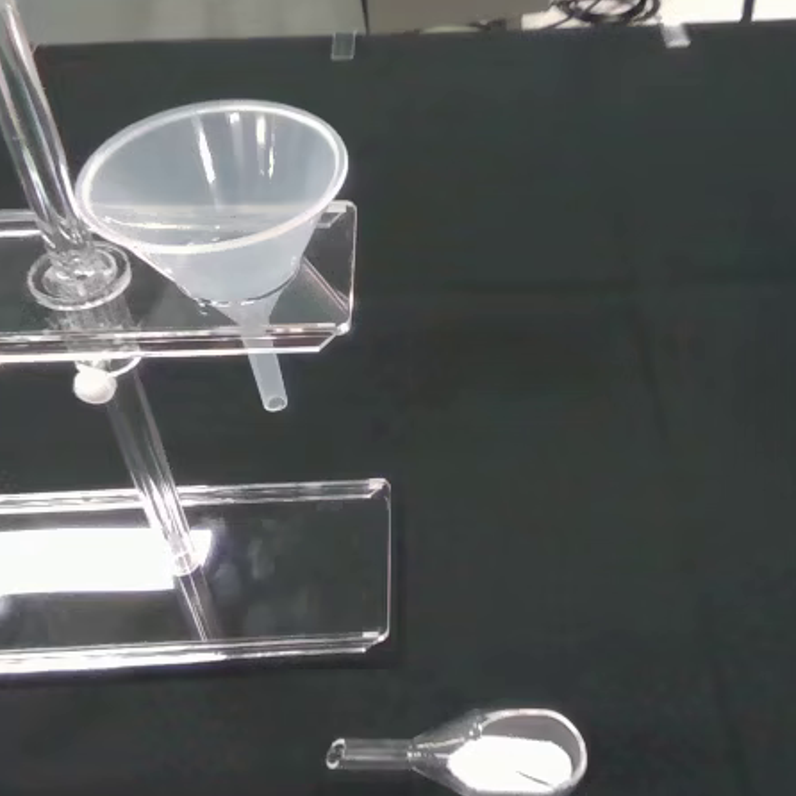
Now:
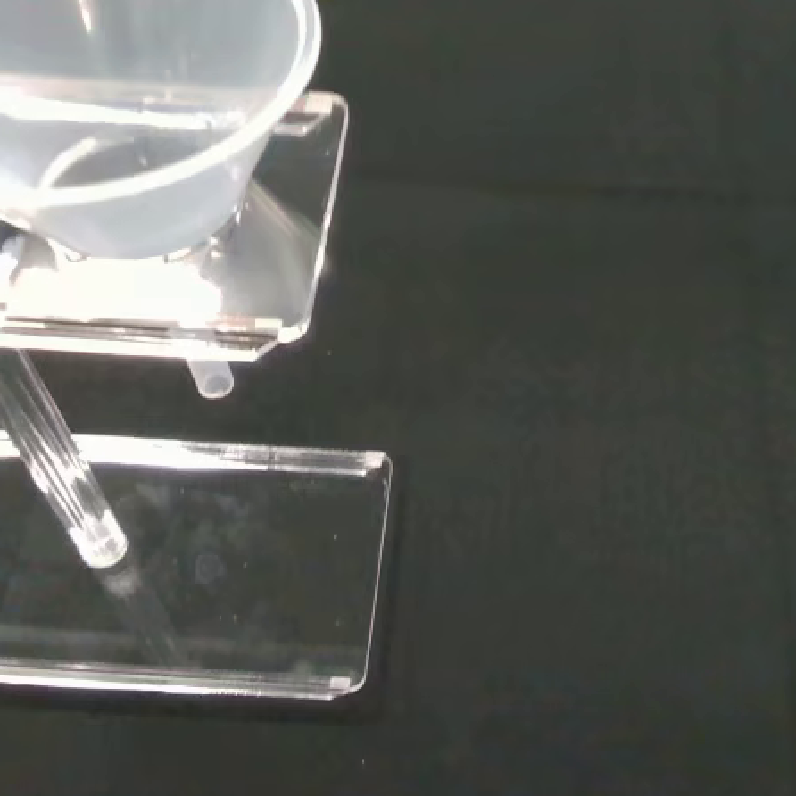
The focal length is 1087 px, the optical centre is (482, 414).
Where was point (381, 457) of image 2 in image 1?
[381, 482]
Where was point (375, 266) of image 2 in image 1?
[363, 353]
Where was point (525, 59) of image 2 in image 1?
[462, 199]
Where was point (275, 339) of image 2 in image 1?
[332, 335]
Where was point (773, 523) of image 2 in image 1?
[677, 504]
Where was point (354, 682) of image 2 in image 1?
[381, 634]
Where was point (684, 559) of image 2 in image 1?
[614, 533]
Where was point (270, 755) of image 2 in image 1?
[322, 690]
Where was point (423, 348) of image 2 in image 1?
[406, 407]
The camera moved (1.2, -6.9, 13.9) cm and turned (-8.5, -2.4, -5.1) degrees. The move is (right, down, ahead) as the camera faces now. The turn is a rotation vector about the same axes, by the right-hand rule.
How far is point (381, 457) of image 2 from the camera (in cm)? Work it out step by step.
Match in image 1: (381, 482)
Lens distortion: small
Corrected for the turn = (381, 482) rotated by (8.5, 2.4, 5.1) degrees = (428, 313)
Parallax in y = 313 - 457 = -144 px
Pixels from centre = 313 - 414 = -101 px
Depth = (focal length * move down - pixels from centre * move ahead) / parallax = (1087 * (-6.9) - (-101) * 13.9) / (-144) = (-7500.3 - (-1403.9)) / (-144) = -6096.4 / (-144) = 42.3 cm
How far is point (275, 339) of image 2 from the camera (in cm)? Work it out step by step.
Match in image 1: (332, 335)
Lens distortion: small
Corrected for the turn = (332, 335) rotated by (8.5, 2.4, 5.1) degrees = (390, 159)
Parallax in y = 159 - 339 = -180 px
Pixels from centre = 159 - 414 = -255 px
Depth = (focal length * move down - pixels from centre * move ahead) / parallax = (1087 * (-6.9) - (-255) * 13.9) / (-180) = (-7500.3 - (-3544.5)) / (-180) = -3955.8 / (-180) = 22.0 cm
